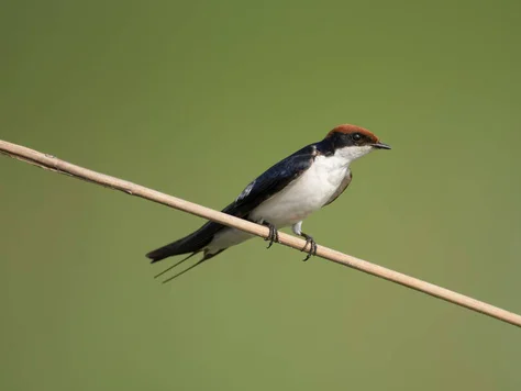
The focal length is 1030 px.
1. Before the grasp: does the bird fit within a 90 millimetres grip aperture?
Yes.
